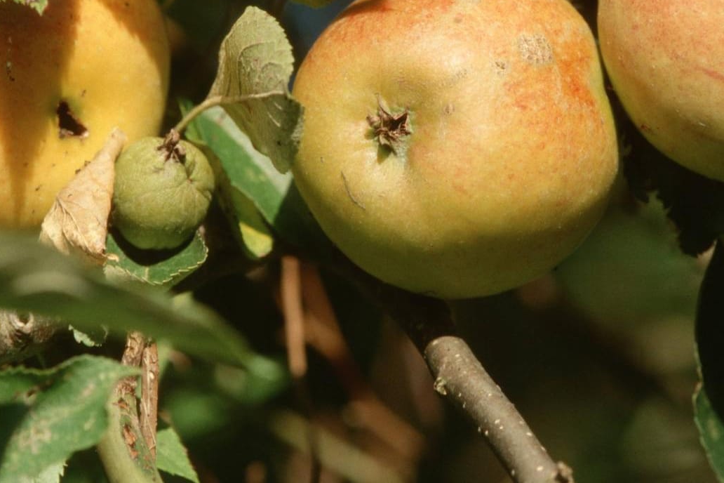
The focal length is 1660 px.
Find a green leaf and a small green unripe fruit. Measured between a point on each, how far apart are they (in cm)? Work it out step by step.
Green leaf: pixel (42, 294), depth ≈ 25.6 cm
Small green unripe fruit: pixel (161, 192), depth ≈ 33.9 cm
Gap across the image ≈ 1.3 cm
Depth gap = 33.9 − 25.6 = 8.3 cm
Distance = √(gap across the image² + depth gap²) = √(1.3² + 8.3²) = 8.4 cm
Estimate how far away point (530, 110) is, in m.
0.334
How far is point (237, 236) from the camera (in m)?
0.364
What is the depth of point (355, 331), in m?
0.484
